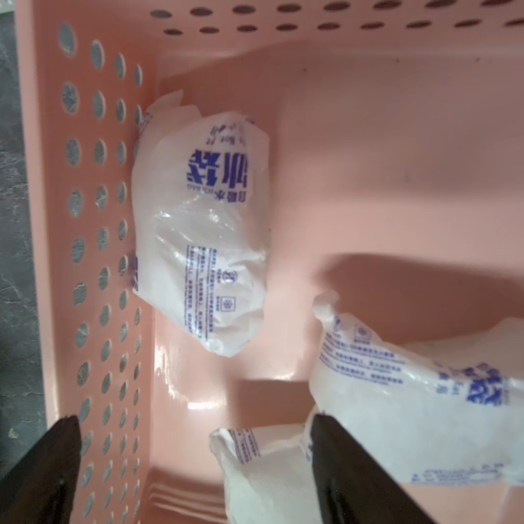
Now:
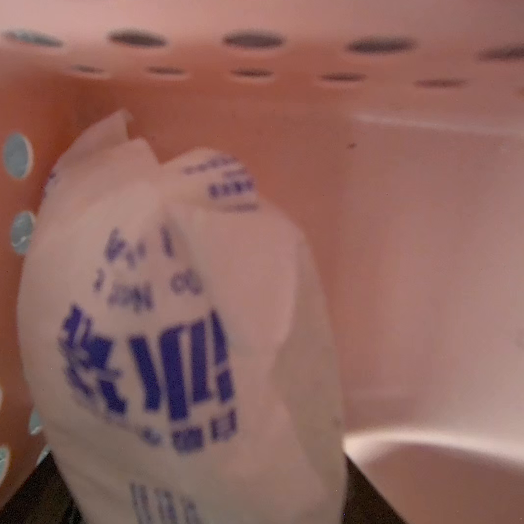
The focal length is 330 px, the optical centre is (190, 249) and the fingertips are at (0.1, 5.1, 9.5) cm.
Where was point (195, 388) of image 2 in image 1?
[238, 177]
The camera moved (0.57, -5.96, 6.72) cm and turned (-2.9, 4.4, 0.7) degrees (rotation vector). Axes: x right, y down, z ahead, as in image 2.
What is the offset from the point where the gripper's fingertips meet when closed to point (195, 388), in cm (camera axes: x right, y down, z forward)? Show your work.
In image 1: (238, 177)
Lens distortion: small, but non-square pixels can throw off triangulation
Depth: about 5.6 cm
Right of the camera: about 0.1 cm
Down from the camera: about 2.2 cm
Offset = (right, down, depth) - fingertips = (0.1, 2.2, 5.6) - (0.1, 5.1, 9.5) = (0.0, -2.9, -3.9) cm
Between the fingers? no
